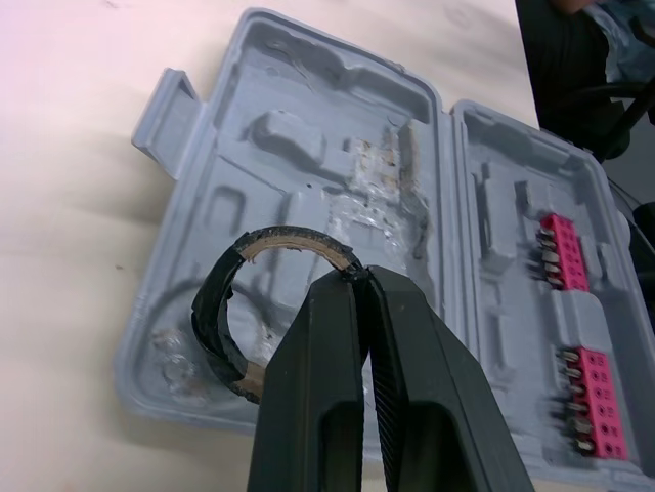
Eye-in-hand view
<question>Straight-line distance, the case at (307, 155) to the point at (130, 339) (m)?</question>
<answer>0.107 m.</answer>
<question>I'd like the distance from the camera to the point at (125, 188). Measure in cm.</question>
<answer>16.3 cm.</answer>
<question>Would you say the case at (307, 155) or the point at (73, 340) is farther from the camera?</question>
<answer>The case at (307, 155).</answer>
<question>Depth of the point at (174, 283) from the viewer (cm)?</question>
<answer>14.0 cm.</answer>
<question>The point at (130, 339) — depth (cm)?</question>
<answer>12.3 cm.</answer>
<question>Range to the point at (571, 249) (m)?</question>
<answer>0.221 m.</answer>
